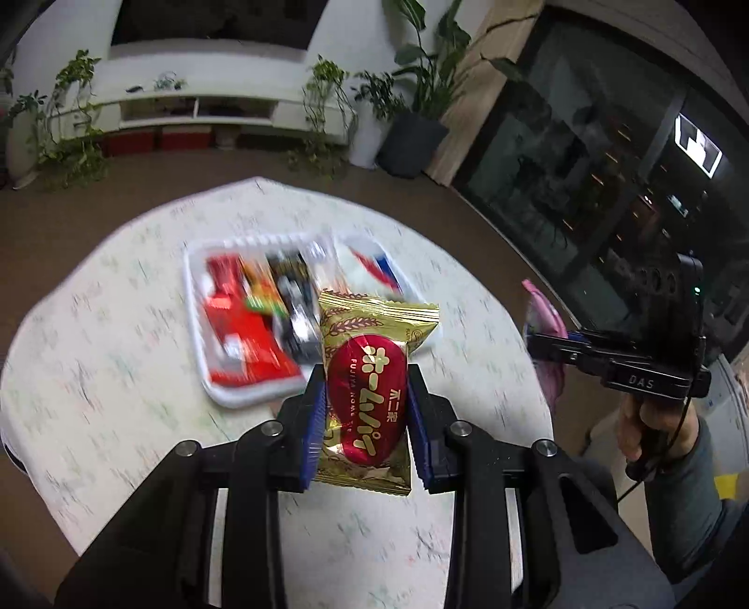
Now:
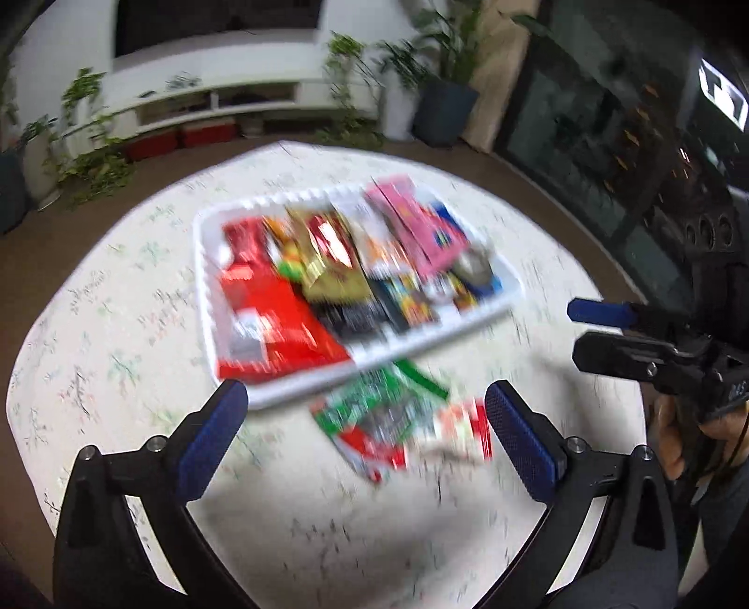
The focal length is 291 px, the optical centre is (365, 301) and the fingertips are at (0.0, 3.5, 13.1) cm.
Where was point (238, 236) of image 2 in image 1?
[220, 270]
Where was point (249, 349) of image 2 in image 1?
[232, 363]
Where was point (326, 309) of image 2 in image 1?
[286, 338]
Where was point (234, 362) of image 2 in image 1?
[223, 373]
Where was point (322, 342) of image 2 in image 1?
[283, 362]
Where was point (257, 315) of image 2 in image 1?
[238, 339]
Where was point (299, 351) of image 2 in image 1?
[267, 368]
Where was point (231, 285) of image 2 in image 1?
[215, 311]
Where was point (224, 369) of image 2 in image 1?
[215, 377]
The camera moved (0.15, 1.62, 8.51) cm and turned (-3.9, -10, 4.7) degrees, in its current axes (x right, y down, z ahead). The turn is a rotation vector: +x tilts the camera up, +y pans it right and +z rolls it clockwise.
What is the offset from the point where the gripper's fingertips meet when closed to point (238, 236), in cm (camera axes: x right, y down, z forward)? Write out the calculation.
Same point in image 1: (220, 270)
Lens distortion: too large to triangulate
Depth ~ 27.0 cm
Right of the camera ~ -12.9 cm
Down from the camera ~ -6.5 cm
Offset = (right, down, depth) - fingertips = (-12.9, -6.5, 27.0) - (0.0, 3.5, 13.1) = (-12.9, -10.0, 13.9) cm
Between the fingers? no
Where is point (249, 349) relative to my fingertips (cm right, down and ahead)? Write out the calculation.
Same point in image 1: (232, 363)
Lens distortion: too large to triangulate
Depth ~ 16.9 cm
Right of the camera ~ -7.2 cm
Down from the camera ~ 3.0 cm
Offset = (right, down, depth) - fingertips = (-7.2, 3.0, 16.9) - (0.0, 3.5, 13.1) = (-7.2, -0.5, 3.8) cm
Between the fingers? no
